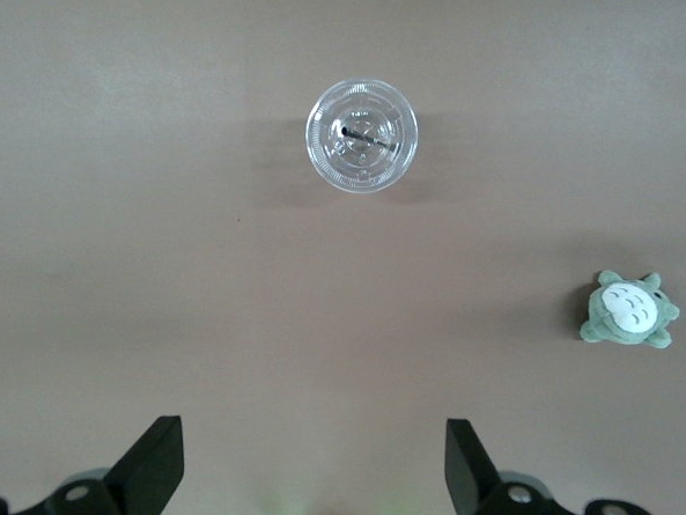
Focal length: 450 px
The distance separating pixel (x=226, y=57) and the grey-green plush near (x=628, y=311) is roughly 547 mm.
The photo places the grey-green plush near (x=628, y=311) at a depth of 503 mm.
The camera is separated from pixel (x=256, y=37) by 513 mm.
As the crow flies, pixel (x=340, y=289) to pixel (x=523, y=499) is 484 mm.
